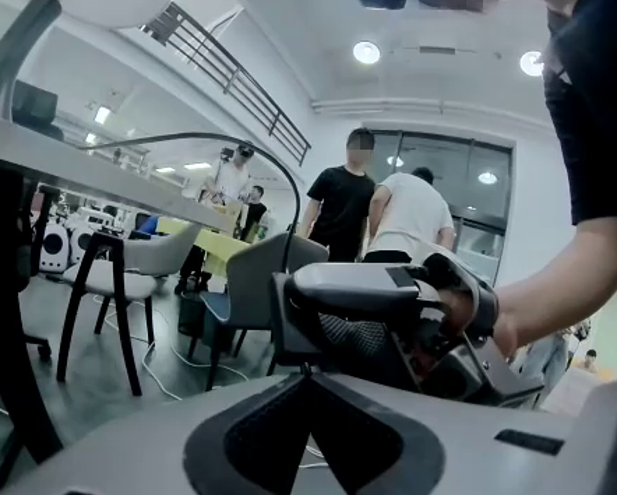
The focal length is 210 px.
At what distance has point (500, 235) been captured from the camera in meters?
3.339

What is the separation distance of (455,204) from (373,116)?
2.765 meters

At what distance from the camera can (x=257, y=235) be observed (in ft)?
5.499

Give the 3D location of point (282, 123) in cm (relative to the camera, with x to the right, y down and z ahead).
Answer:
(-55.0, -271.5, 433.8)

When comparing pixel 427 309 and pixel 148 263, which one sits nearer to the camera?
pixel 427 309

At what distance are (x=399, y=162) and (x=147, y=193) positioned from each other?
530.9 cm

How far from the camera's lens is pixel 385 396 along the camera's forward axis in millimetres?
73

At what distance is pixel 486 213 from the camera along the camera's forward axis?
3530 millimetres

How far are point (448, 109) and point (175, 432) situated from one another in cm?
560.1

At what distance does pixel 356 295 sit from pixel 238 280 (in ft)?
2.309

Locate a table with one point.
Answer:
(10, 146)

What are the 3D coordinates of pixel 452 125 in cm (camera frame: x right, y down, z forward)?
(305.9, -268.8, 377.2)

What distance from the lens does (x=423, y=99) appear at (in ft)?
12.413

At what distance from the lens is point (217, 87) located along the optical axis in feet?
9.550

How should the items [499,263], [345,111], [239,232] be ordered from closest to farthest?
1. [239,232]
2. [499,263]
3. [345,111]

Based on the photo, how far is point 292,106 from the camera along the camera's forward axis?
14.690 ft

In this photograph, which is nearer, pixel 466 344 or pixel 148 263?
pixel 466 344

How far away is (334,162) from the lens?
4.831 metres
